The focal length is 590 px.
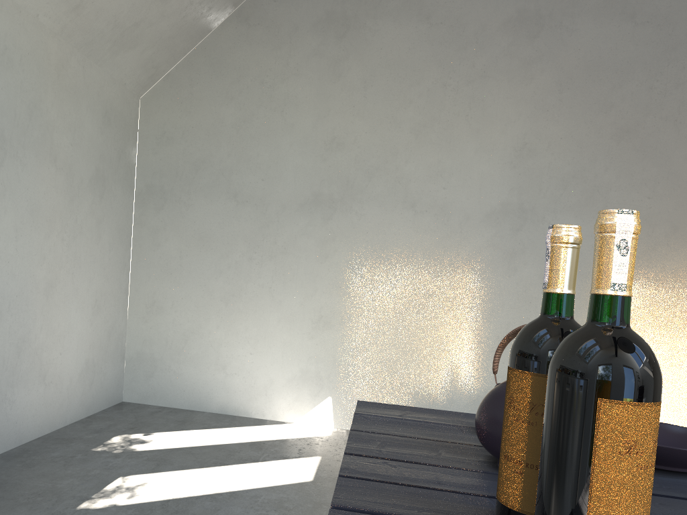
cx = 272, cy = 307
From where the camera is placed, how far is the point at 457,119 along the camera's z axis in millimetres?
4067

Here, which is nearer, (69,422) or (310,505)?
(310,505)

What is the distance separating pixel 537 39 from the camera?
3.95 metres

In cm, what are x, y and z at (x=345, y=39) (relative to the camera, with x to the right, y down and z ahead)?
(56, -191, 420)

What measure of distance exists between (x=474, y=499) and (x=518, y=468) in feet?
0.45

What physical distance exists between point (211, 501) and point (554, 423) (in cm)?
241

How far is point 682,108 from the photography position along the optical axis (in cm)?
380

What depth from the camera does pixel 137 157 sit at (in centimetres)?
453

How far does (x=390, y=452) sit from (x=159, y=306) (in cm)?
375

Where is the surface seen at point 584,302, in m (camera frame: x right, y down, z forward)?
(2.11, -0.04, 3.95)

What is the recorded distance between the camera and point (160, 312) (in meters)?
4.54

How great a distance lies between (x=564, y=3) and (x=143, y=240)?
11.1 feet

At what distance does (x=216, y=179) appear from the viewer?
4.42m

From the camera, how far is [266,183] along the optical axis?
434 cm

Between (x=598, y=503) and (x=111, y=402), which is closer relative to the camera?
(x=598, y=503)

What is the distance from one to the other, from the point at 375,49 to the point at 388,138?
2.09 ft

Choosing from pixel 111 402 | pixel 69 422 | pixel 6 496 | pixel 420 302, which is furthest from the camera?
pixel 111 402

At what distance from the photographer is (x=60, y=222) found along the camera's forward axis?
3.56m

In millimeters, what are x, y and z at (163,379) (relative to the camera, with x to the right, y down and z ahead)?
(-841, 561, 4553)

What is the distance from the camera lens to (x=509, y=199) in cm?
402

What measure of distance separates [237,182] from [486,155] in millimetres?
1772

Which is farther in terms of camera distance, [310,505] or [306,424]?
[306,424]

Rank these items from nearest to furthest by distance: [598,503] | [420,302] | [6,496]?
[598,503]
[6,496]
[420,302]
